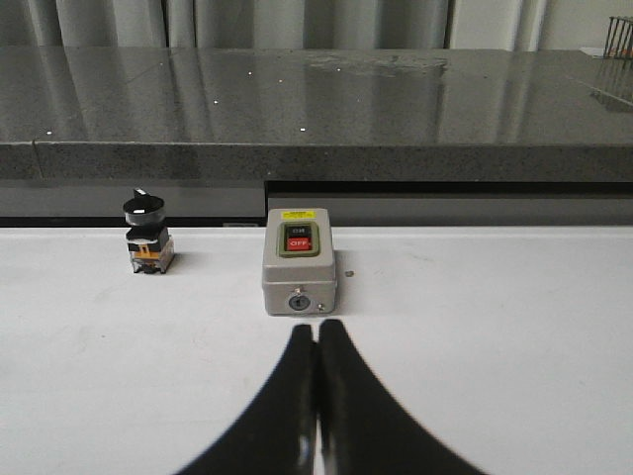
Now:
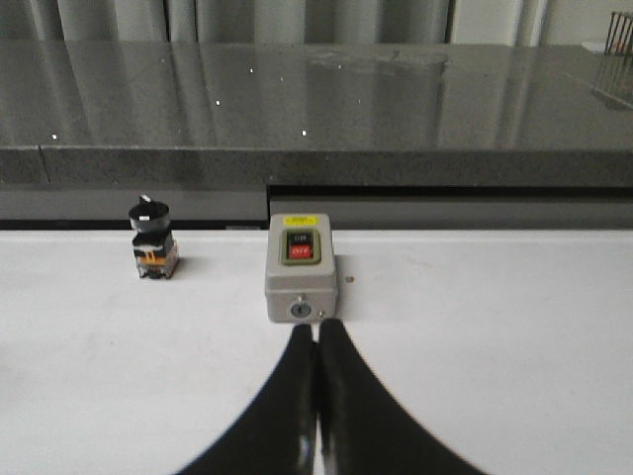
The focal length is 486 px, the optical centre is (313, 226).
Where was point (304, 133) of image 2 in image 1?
[302, 129]
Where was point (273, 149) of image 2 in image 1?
[271, 144]
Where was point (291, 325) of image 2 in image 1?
[289, 320]
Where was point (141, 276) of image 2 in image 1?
[136, 271]
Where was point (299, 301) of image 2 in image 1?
[297, 293]
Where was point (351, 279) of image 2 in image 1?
[351, 273]
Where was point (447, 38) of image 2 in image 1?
[446, 44]
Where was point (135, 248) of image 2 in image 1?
[129, 243]
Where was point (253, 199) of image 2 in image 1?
[251, 196]
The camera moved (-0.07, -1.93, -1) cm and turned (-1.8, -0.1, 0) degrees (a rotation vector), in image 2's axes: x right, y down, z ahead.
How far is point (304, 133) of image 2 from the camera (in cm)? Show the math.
Same point in image 1: (302, 129)
Lens distortion: small
Without the rotation = (302, 129) rotated by (1.8, 0.1, 0) degrees = (303, 113)
Shift in y = 113 - 133 = -20 px
Pixels from centre = 113 - 226 = -113 px
Depth = (focal length × move down - pixels from centre × move ahead) / shift = (486 × (-1.93) - (-113) × (-1)) / (-20) = (-937.98 - 113) / (-20) = -1050.98 / (-20) = 52.5 cm
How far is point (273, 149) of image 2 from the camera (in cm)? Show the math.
Same point in image 1: (271, 144)
Lens distortion: small
Without the rotation = (271, 144) rotated by (1.8, 0.1, 0) degrees = (272, 128)
Shift in y = 128 - 149 = -21 px
Pixels from centre = 128 - 226 = -98 px
Depth = (focal length × move down - pixels from centre × move ahead) / shift = (486 × (-1.93) - (-98) × (-1)) / (-21) = (-937.98 - 98) / (-21) = -1035.98 / (-21) = 49.3 cm
